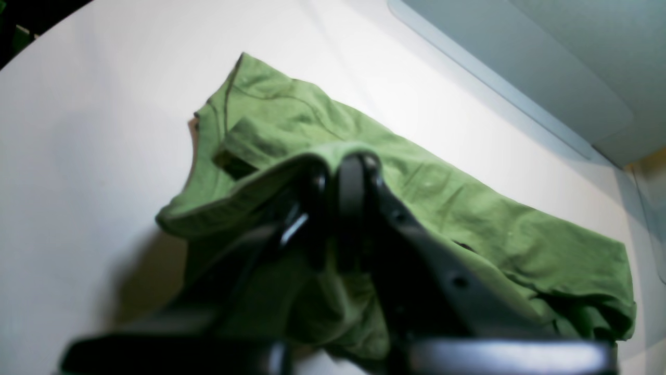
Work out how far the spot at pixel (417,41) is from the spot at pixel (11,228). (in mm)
~565 millimetres.

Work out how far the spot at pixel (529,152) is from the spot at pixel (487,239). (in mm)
~266 millimetres.

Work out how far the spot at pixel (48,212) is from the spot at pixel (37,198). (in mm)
~14 millimetres.

